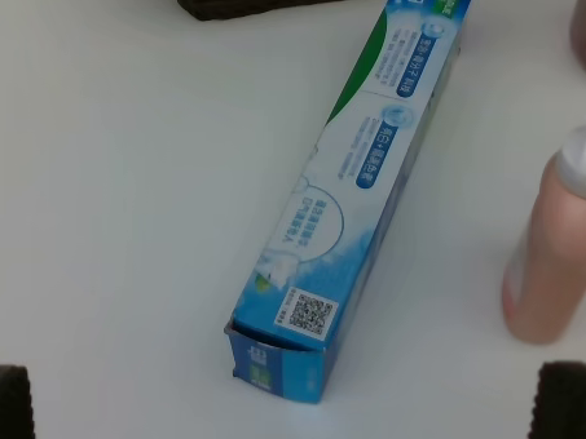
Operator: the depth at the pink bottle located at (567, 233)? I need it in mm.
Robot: It's 301mm away.
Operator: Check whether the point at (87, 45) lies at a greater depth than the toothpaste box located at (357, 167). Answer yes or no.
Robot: Yes.
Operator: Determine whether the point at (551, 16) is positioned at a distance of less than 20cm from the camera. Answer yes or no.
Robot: No.
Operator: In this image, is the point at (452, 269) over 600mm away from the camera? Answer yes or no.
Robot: No.
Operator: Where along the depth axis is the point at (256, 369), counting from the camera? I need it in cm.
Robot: The point at (256, 369) sits about 33.9cm away.
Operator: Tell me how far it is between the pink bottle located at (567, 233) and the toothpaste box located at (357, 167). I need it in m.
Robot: 0.096m or so.
